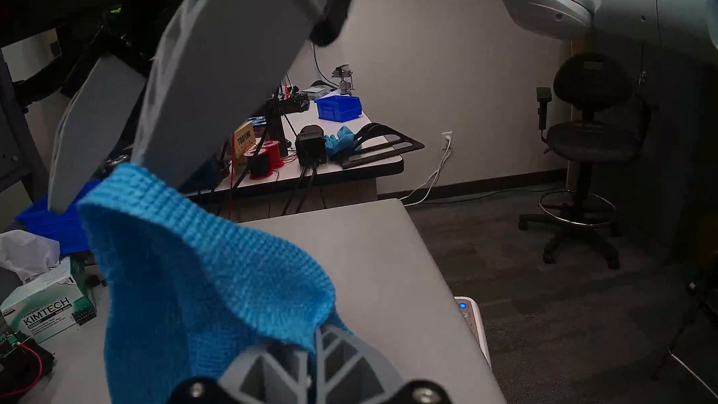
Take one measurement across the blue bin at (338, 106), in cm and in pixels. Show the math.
Actual size: about 17.8 cm
Edge pixels: (318, 111), (361, 105)
Apparent size = sqrt((361 - 318)^2 + (111 - 105)^2) = 43 px
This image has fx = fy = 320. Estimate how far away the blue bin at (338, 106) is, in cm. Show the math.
Depth = focal length * actual size / apparent size = 320 * 17.8 / 43 = 132.5 cm
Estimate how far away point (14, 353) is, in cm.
33.4
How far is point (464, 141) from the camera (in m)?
2.287
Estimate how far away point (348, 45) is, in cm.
192.1
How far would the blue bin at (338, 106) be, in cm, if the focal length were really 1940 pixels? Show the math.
Depth = focal length * actual size / apparent size = 1940 * 17.8 / 43 = 803.1 cm
